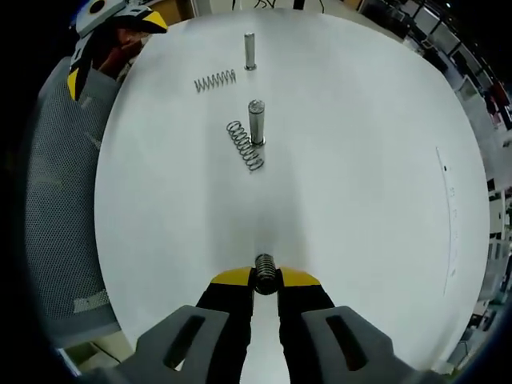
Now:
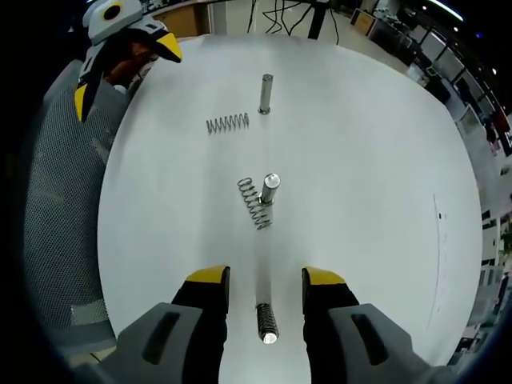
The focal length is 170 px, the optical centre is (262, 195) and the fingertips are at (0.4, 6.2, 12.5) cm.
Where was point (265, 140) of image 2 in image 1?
[252, 91]
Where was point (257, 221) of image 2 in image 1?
[249, 162]
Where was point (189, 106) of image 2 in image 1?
[178, 74]
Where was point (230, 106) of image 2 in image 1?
[216, 67]
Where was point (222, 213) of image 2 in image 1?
[213, 159]
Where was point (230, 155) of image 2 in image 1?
[219, 106]
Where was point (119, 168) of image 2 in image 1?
[114, 140]
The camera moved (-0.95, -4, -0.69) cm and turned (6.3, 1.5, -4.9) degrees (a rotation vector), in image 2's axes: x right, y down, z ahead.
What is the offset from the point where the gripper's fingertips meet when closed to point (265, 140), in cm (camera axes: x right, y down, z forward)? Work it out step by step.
In image 1: (252, 91)
Lens distortion: too large to triangulate
Estimated depth ≈ 19.4 cm
Right of the camera ≈ 0.3 cm
Down from the camera ≈ -6.6 cm
Offset = (right, down, depth) − fingertips = (0.3, -6.6, 19.4) − (0.4, 6.2, 12.5) = (-0.1, -12.8, 6.9) cm
Between the fingers? no
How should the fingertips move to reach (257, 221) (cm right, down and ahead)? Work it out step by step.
In image 1: (249, 162)
Lens distortion: small
Without the rotation = (249, 162) rotated by (-6.3, -1.5, 4.9) degrees = (247, 180)
Parallax in y = 180 − 221 = -41 px
Pixels from centre = 180 − 195 = -15 px
Depth = (focal length × move down − pixels from centre × move ahead) ÷ parallax = (170 × (-4) − (-15) × (-0.69)) ÷ (-41) = (-680 − 10.35) ÷ (-41) = -690.35 ÷ (-41) = 16.8 cm
Right of the camera = (x − centre x) × depth ÷ focal length = (257 − 262) × 16.8 ÷ 170 = -0.5 cm
Down from the camera = (y − centre y) × depth ÷ focal length = (221 − 195) × 16.8 ÷ 170 = 2.6 cm
Offset = (right, down, depth) − fingertips = (-0.5, 2.6, 16.8) − (0.4, 6.2, 12.5) = (-0.9, -3.6, 4.3) cm
Between the fingers? no
